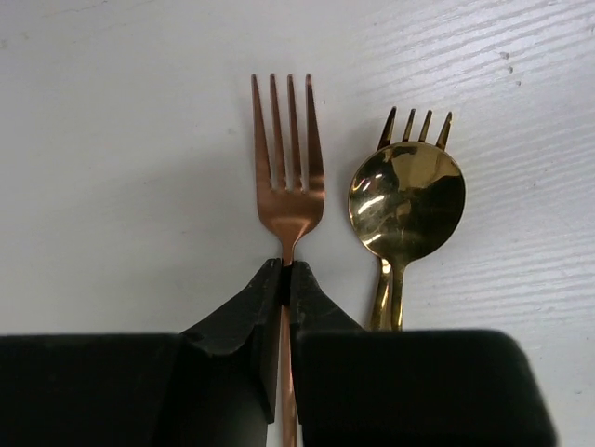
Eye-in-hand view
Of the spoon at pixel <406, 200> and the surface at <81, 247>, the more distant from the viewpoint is the surface at <81, 247>.
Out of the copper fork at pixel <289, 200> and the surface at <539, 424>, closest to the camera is the surface at <539, 424>.
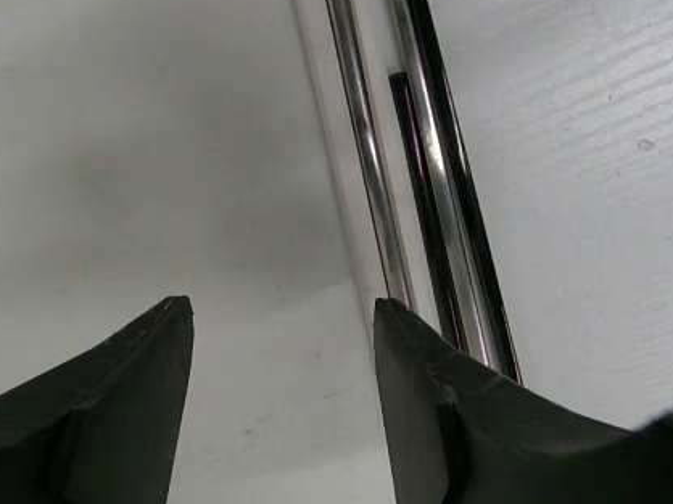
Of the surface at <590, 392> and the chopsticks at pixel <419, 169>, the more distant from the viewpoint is the surface at <590, 392>.
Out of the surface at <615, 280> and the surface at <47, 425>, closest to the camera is the surface at <47, 425>.
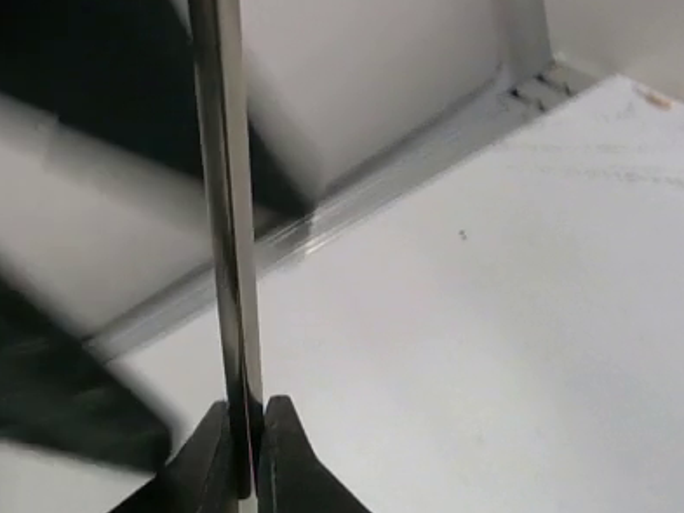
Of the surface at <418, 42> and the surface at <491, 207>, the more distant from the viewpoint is the surface at <418, 42>.
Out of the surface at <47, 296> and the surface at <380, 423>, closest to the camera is the surface at <380, 423>.
